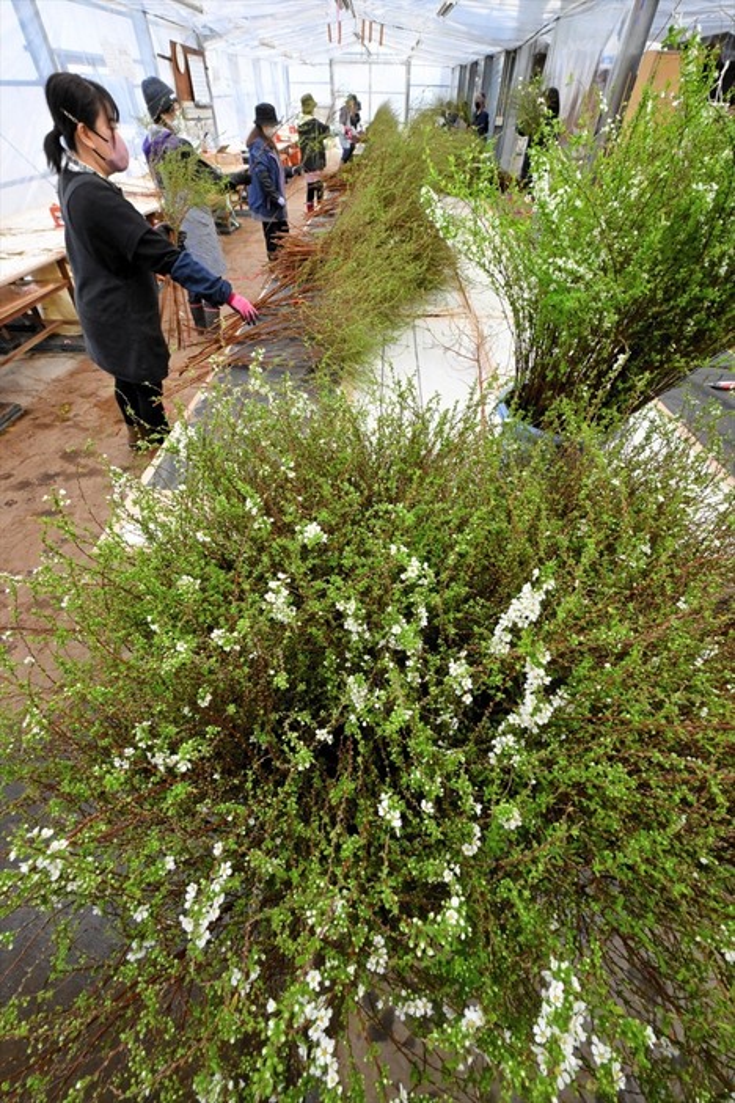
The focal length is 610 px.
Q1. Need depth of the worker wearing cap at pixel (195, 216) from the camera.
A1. 4.21 meters

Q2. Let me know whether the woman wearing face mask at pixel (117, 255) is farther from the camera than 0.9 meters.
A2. Yes

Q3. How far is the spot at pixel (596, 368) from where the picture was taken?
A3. 1.90 meters

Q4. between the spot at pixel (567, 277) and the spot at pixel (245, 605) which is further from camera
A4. The spot at pixel (567, 277)

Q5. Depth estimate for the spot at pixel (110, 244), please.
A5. 2.21 meters

